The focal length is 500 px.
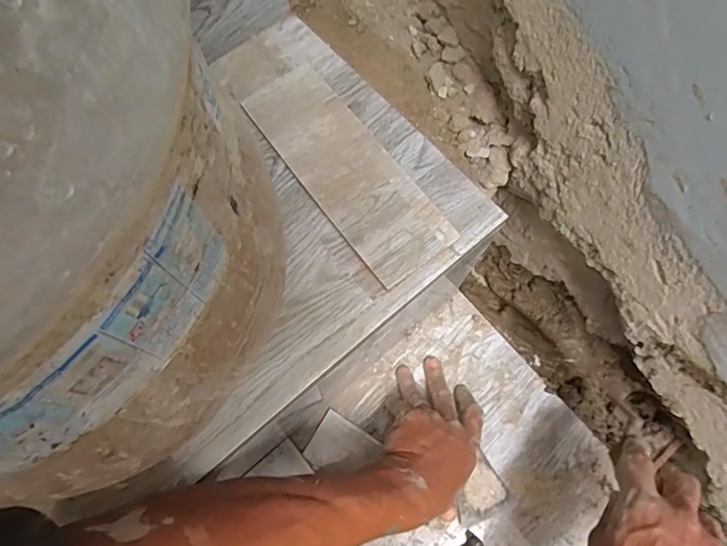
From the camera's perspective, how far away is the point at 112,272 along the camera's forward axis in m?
0.137

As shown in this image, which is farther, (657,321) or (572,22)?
(657,321)

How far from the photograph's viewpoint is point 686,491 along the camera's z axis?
0.351 meters

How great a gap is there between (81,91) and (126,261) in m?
0.056

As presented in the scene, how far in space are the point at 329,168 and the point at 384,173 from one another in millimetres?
41

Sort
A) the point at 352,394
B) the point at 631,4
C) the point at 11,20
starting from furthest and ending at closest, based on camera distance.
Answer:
the point at 352,394
the point at 631,4
the point at 11,20

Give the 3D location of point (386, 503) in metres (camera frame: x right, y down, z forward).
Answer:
(0.016, 0.161, 0.352)

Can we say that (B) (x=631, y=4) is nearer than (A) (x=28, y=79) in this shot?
No

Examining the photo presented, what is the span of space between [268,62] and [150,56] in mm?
328

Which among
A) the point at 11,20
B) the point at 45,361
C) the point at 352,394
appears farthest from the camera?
the point at 352,394

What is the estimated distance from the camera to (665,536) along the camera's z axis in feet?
1.063

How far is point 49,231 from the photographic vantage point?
0.324 feet

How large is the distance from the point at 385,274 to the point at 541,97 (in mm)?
157

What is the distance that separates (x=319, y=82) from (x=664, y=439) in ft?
1.590

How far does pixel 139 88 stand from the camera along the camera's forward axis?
110 mm

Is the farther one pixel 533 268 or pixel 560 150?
pixel 533 268

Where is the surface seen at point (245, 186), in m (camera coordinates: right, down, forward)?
(-0.052, -0.038, 0.222)

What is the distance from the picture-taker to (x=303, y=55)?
16.29 inches

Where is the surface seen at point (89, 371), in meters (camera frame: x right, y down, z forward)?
(-0.085, 0.030, 0.156)

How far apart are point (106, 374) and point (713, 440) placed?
491 millimetres

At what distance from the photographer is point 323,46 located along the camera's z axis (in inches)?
16.49

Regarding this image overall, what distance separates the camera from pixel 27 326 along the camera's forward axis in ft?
0.358

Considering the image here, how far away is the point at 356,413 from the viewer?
0.513 metres
